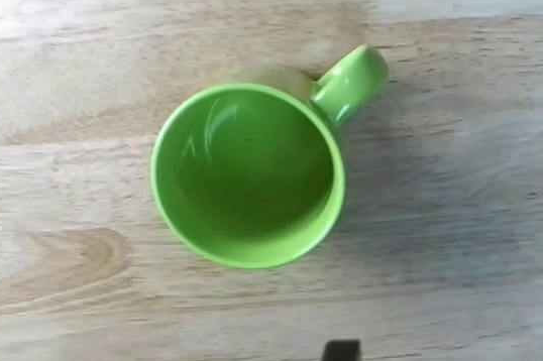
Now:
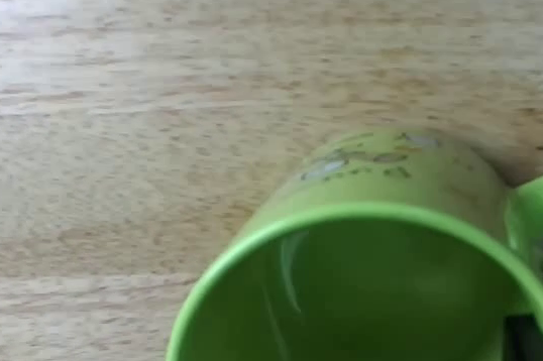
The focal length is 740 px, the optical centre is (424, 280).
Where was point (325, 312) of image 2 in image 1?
[256, 151]
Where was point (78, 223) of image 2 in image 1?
[109, 105]
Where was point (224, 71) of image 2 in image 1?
[186, 10]
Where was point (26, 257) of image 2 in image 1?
[80, 128]
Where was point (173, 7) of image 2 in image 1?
out of view
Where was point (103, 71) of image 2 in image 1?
[117, 14]
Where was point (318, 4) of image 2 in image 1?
out of view
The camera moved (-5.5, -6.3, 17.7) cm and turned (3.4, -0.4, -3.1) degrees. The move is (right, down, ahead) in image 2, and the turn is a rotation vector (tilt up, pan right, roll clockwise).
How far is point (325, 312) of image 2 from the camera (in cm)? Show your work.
Same point in image 1: (256, 151)
Lens distortion: small
Corrected for the turn = (256, 151) rotated by (-3.4, 0.4, 3.1) degrees = (269, 187)
Disparity in y = 187 - 312 = -125 px
Pixels from centre = 187 - 280 = -93 px
Depth = (focal length × move down - pixels from centre × move ahead) / disparity = (740 × (-6.3) - (-93) × 17.7) / (-125) = (-4662 - (-1646.1)) / (-125) = -3015.9 / (-125) = 24.1 cm
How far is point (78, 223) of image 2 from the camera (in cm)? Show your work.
Same point in image 1: (109, 105)
Lens distortion: small
Corrected for the turn = (109, 105) rotated by (-3.4, 0.4, 3.1) degrees = (128, 135)
Disparity in y = 135 - 223 = -88 px
Pixels from centre = 135 - 280 = -145 px
Depth = (focal length × move down - pixels from centre × move ahead) / disparity = (740 × (-6.3) - (-145) × 17.7) / (-88) = (-4662 - (-2566.5)) / (-88) = -2095.5 / (-88) = 23.8 cm
